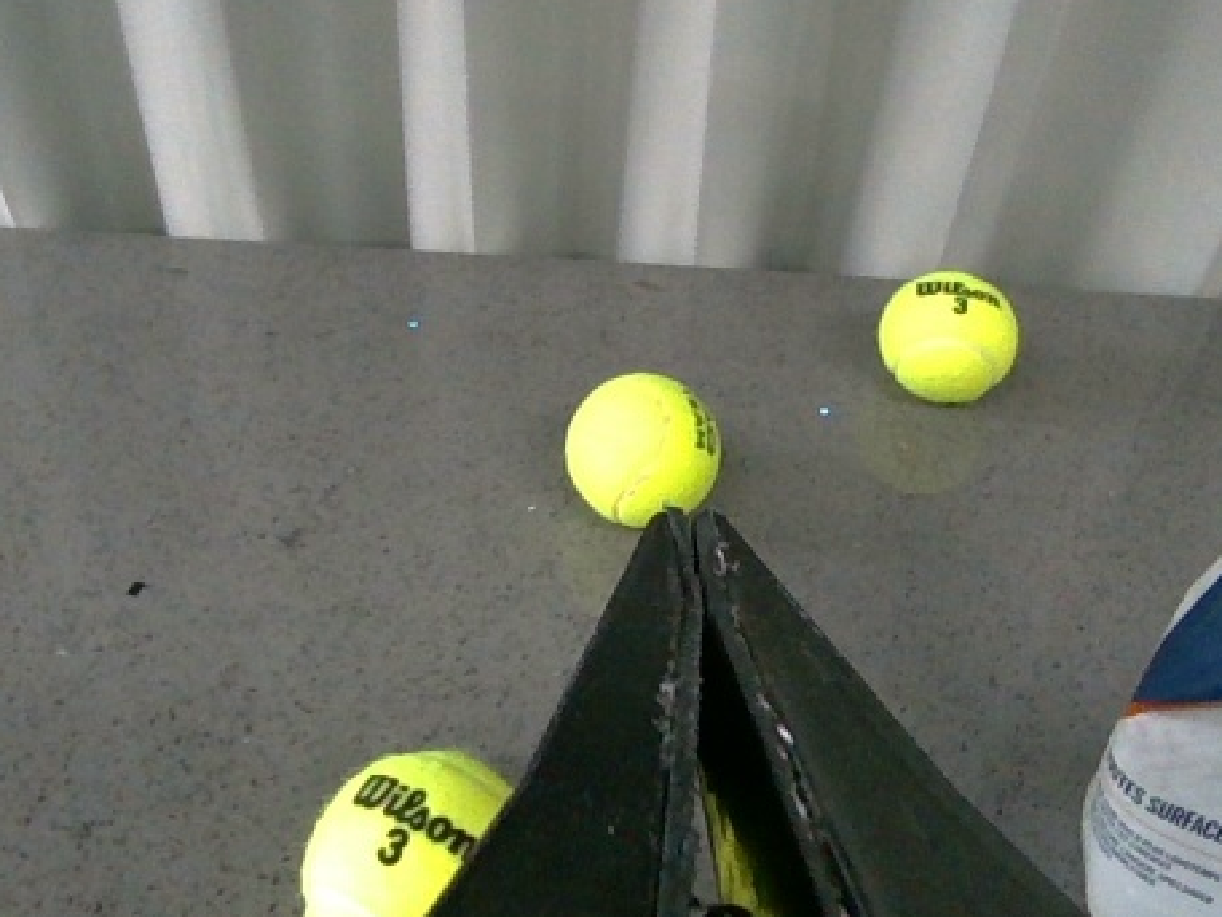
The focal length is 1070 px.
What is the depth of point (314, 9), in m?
0.61
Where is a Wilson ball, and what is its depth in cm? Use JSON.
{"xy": [944, 328], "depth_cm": 53.4}
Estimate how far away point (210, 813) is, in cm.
35.1
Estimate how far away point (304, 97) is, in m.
0.64
